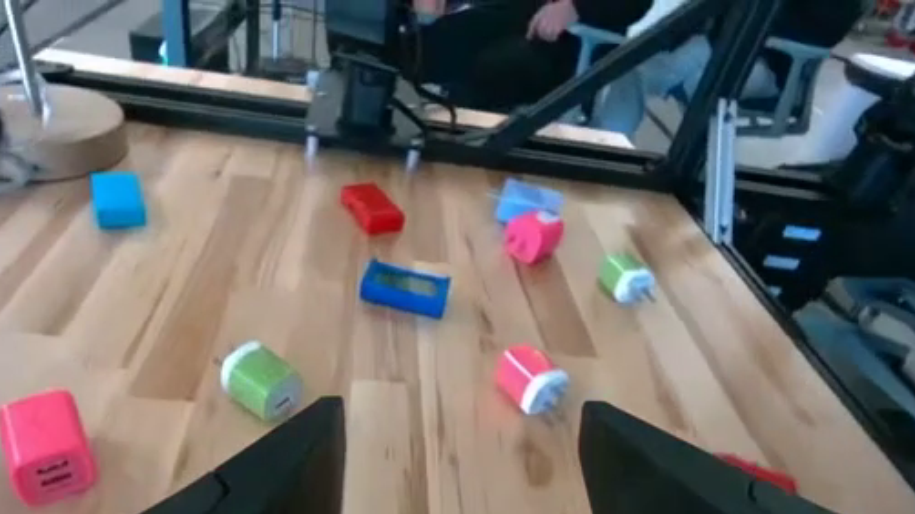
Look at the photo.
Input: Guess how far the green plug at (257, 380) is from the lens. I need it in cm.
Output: The camera is 32.1 centimetres from the green plug at (257, 380).
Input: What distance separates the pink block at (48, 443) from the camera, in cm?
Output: It's about 26.2 centimetres away.
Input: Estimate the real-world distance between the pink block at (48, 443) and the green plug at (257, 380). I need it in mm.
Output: 102 millimetres
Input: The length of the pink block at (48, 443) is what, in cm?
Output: About 5.0 centimetres.
